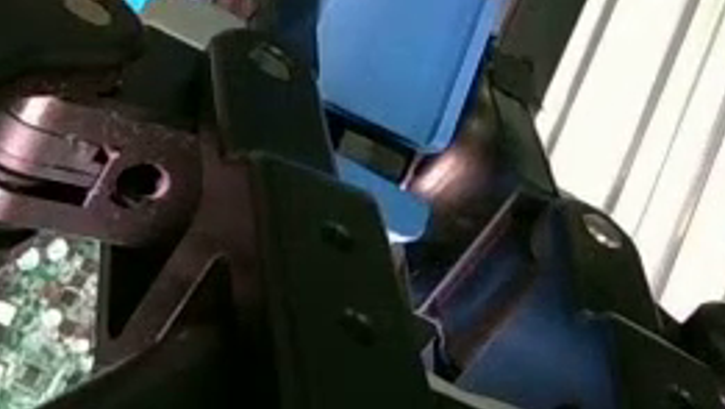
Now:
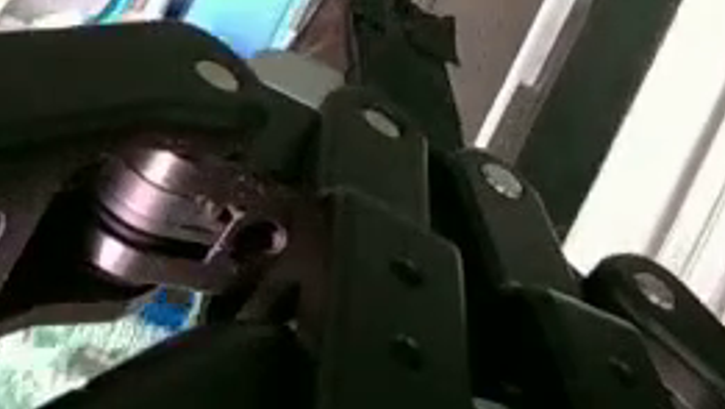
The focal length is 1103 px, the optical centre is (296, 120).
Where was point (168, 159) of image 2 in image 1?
moved
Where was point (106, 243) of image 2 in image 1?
moved
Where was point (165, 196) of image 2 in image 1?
moved
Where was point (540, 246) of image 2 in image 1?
on the gripper
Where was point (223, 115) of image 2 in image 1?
moved
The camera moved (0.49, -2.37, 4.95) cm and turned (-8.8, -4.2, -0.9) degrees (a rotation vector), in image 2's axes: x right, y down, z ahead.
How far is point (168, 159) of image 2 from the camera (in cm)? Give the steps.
Match in image 1: it moved, so can't triangulate
Depth ≈ 10.9 cm
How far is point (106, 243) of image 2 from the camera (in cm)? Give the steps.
Match in image 1: it moved, so can't triangulate
Depth ≈ 11.1 cm
